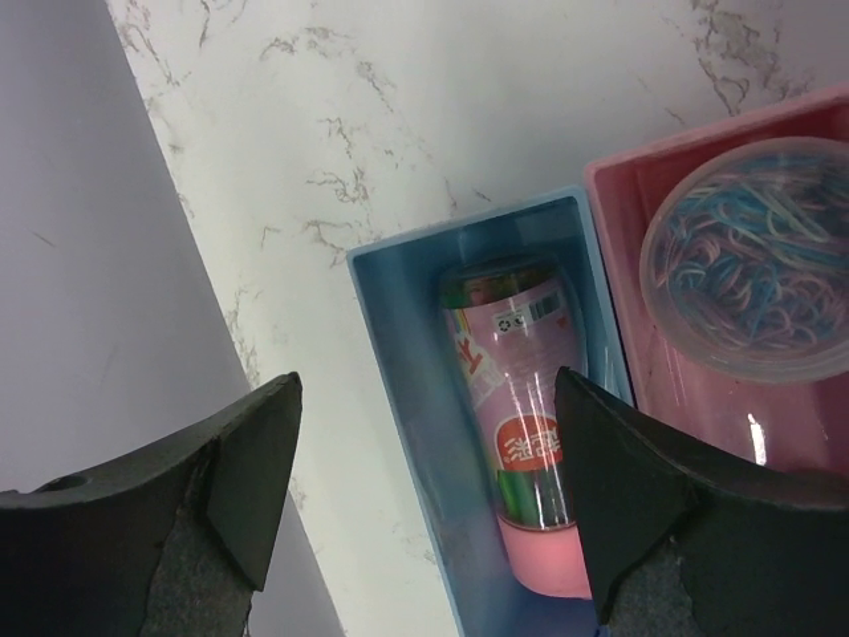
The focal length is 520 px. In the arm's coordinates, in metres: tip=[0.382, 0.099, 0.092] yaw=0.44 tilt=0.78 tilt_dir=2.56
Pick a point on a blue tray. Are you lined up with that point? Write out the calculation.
Blue tray: pixel (395, 271)
Going straight down, the gripper lands at: (466, 358)
Gap right in the picture: about -0.022 m
Gap up in the picture: about 0.029 m
Picture right, in the arm's axes = (cos(yaw), sin(yaw)) = (cos(0.44), sin(0.44)) = (0.905, 0.426)
Picture up, in the arm's axes = (-sin(yaw), cos(yaw)) = (-0.426, 0.905)
Move = gap right * picture right + gap up * picture up = -0.022 * (0.905, 0.426) + 0.029 * (-0.426, 0.905) = (-0.032, 0.017) m
Goal = tip + move = (0.382, 0.099) + (-0.032, 0.017) = (0.350, 0.116) m
Distance to move = sqrt((-0.032)^2 + 0.017^2) = 0.036 m
Lined up (within 0.02 m)? 0.036 >= 0.02, so no
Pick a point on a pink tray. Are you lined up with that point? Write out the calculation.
Pink tray: pixel (791, 427)
Going straight down, the gripper lands at: (466, 358)
Gap right in the picture: about 0.102 m
Gap up in the picture: about -0.026 m
Picture right, in the arm's axes = (cos(yaw), sin(yaw)) = (cos(0.44), sin(0.44)) = (0.905, 0.426)
Picture up, in the arm's axes = (-sin(yaw), cos(yaw)) = (-0.426, 0.905)
Move = gap right * picture right + gap up * picture up = 0.102 * (0.905, 0.426) + (-0.026) * (-0.426, 0.905) = (0.103, 0.020) m
Goal = tip + move = (0.382, 0.099) + (0.103, 0.020) = (0.485, 0.119) m
Distance to move = sqrt(0.103^2 + 0.020^2) = 0.105 m
Lined up (within 0.02 m)? 0.105 >= 0.02, so no
